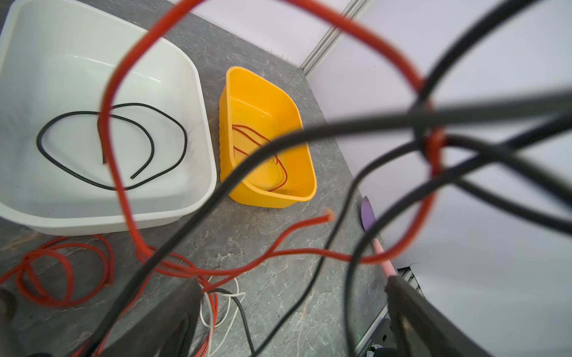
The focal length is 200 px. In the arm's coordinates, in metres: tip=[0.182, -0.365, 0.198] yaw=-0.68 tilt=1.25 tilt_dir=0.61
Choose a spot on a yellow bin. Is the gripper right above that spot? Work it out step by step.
Yellow bin: pixel (259, 110)
Going straight down, the gripper lands at: (174, 324)
Gap right in the image ~ 0.052 m
Gap up in the image ~ 0.365 m
Image right, in the arm's axes = (cos(yaw), sin(yaw)) = (cos(-0.68), sin(-0.68)) = (0.778, -0.629)
Image up, in the arm's axes = (-sin(yaw), cos(yaw)) = (0.629, 0.778)
Move = gap right * image right + gap up * image up = 0.052 * (0.778, -0.629) + 0.365 * (0.629, 0.778) = (0.270, 0.251) m
New position = tip + move = (0.182, -0.365) + (0.270, 0.251) = (0.452, -0.114) m
Length of the move = sqrt(0.270**2 + 0.251**2) = 0.369 m
Lined up (within 0.02 m)? 0.369 >= 0.02, so no
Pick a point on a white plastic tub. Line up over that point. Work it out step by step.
White plastic tub: pixel (64, 43)
Going straight down, the gripper lands at: (174, 324)
Gap right in the image ~ -0.209 m
Gap up in the image ~ 0.244 m
Image right, in the arm's axes = (cos(yaw), sin(yaw)) = (cos(-0.68), sin(-0.68)) = (0.778, -0.629)
Image up, in the arm's axes = (-sin(yaw), cos(yaw)) = (0.629, 0.778)
Move = gap right * image right + gap up * image up = -0.209 * (0.778, -0.629) + 0.244 * (0.629, 0.778) = (-0.009, 0.321) m
New position = tip + move = (0.182, -0.365) + (-0.009, 0.321) = (0.173, -0.044) m
Length of the move = sqrt((-0.009)**2 + 0.321**2) = 0.321 m
Lined up before moving (within 0.02 m)? 0.321 >= 0.02, so no
